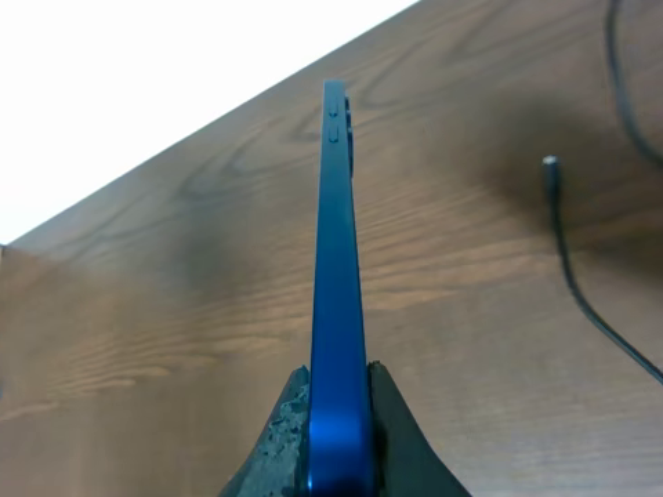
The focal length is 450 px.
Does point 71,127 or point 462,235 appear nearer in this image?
point 462,235

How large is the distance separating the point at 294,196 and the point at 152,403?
0.291 metres

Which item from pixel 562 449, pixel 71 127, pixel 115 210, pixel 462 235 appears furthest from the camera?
pixel 115 210

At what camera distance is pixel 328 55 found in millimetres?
569

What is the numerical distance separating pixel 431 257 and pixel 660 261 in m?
0.166

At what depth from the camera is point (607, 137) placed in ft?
1.168

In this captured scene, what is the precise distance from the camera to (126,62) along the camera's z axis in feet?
1.786

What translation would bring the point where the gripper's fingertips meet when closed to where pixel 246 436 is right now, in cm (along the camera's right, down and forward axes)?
(-8.2, 14.9, 34.1)

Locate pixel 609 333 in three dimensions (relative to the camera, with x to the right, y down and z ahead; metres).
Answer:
(0.193, 0.059, 0.310)

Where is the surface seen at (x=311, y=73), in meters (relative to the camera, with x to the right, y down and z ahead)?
(-0.026, -0.224, 0.573)

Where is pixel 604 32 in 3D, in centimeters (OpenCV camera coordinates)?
(23.8, -18.9, 38.8)

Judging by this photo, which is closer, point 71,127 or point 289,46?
point 289,46

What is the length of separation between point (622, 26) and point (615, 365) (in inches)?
11.27

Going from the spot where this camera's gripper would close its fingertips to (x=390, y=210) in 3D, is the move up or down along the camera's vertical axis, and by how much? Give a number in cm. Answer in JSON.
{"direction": "up", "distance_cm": 7.2}

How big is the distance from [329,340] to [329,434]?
0.018 m

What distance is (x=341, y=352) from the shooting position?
79mm

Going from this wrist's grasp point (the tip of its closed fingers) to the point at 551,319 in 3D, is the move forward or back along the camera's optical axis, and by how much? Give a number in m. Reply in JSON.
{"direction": "forward", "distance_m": 0.238}

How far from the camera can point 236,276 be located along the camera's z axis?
51.8cm

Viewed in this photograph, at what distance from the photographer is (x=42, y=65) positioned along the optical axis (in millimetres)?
534

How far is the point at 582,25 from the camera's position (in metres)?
0.401

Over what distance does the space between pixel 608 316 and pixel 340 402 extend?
311mm

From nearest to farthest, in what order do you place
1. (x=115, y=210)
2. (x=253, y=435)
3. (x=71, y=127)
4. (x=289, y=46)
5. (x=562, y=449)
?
1. (x=562, y=449)
2. (x=253, y=435)
3. (x=289, y=46)
4. (x=71, y=127)
5. (x=115, y=210)

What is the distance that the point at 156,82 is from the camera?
575 mm

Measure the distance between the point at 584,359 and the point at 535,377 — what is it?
0.036m

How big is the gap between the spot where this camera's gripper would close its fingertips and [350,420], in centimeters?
2.7

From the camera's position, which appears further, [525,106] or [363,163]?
[363,163]

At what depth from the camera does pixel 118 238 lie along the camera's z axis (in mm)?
677
